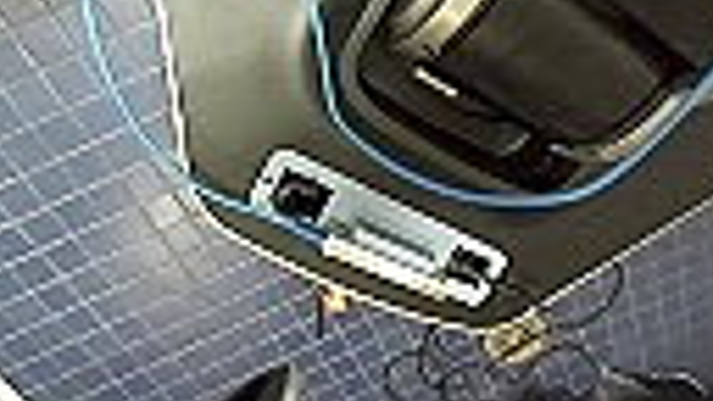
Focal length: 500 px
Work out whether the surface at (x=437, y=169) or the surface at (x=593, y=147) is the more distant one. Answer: It's the surface at (x=437, y=169).
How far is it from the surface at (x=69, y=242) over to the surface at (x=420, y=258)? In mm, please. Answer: Around 546 mm.
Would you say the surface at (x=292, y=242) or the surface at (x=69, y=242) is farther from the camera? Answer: The more distant is the surface at (x=69, y=242).
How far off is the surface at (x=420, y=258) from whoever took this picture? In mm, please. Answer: 378 mm or so.
